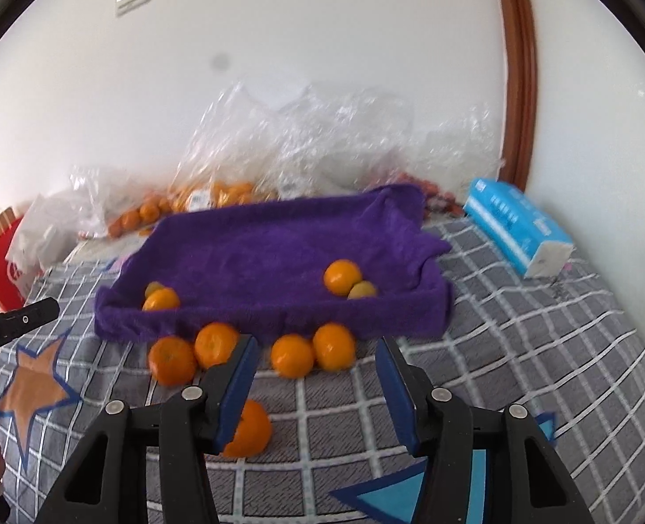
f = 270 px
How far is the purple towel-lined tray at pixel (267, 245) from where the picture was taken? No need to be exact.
33cm, roughly.
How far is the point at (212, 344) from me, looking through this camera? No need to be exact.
It's about 18cm away.
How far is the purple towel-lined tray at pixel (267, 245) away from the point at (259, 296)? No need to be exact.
9cm or so.
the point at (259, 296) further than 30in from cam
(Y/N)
N
